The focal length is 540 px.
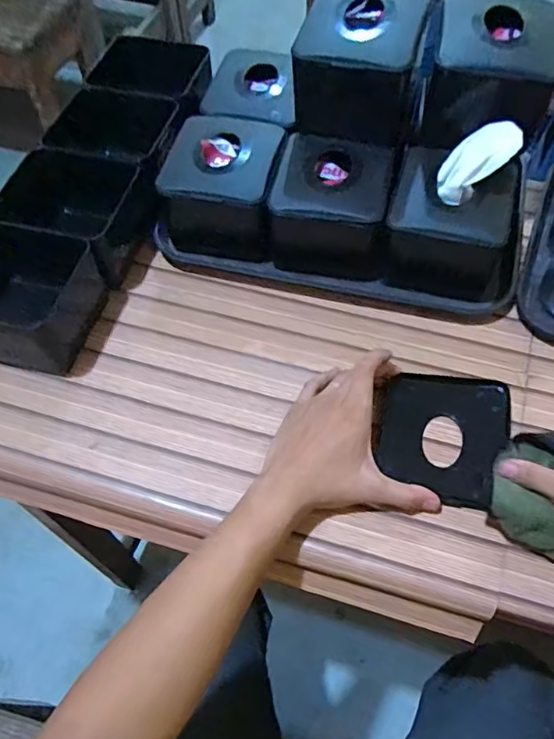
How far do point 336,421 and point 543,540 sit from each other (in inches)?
7.64

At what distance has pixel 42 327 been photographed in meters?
0.561

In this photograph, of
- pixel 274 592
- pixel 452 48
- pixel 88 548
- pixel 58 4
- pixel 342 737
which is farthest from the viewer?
pixel 58 4

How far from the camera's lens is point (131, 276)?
25.26 inches

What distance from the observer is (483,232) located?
0.542m

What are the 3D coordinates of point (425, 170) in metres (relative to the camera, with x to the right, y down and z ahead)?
(0.153, -0.197, 0.592)

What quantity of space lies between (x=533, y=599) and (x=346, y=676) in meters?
0.731

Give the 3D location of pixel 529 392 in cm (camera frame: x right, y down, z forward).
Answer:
(25.4, 2.6, 54.1)

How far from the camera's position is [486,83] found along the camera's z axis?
1.893 feet

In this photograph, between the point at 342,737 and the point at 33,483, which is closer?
the point at 33,483

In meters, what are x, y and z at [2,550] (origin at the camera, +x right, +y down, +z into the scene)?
(-0.638, 0.427, 1.218)

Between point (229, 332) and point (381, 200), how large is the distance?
20.4cm

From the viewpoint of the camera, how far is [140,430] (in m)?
0.517

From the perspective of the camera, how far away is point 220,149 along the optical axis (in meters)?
0.623

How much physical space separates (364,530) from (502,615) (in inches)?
5.14

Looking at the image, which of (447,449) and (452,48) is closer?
(447,449)

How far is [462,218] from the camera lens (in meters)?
0.558

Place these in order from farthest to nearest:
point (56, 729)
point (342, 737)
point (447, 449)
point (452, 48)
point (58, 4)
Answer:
point (58, 4) → point (342, 737) → point (452, 48) → point (447, 449) → point (56, 729)

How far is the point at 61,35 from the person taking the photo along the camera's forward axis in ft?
5.241

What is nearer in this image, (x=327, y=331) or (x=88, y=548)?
(x=327, y=331)

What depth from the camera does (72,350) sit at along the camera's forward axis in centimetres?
56.4

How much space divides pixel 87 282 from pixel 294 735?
890 mm

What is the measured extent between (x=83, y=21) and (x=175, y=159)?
55.81 inches
